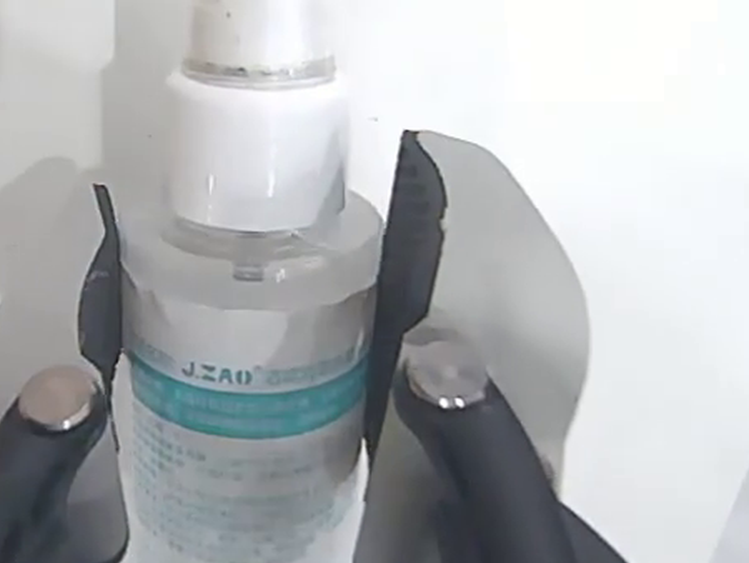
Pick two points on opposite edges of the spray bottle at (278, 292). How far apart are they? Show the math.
True span ~ 3.3 cm
Edge pixels: (126, 287), (372, 296)
Span in pixels = sqrt((372 - 126)**2 + (296 - 287)**2) = 246 px
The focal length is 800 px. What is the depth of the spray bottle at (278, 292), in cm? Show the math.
Depth = focal length * true span / span in pixels = 800 * 3.3 / 246 = 10.7 cm
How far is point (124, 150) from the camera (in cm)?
14.5
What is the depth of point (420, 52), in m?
0.14
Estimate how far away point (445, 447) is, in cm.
8.2
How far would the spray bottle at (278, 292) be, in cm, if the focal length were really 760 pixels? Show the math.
Depth = focal length * true span / span in pixels = 760 * 3.3 / 246 = 10.2 cm
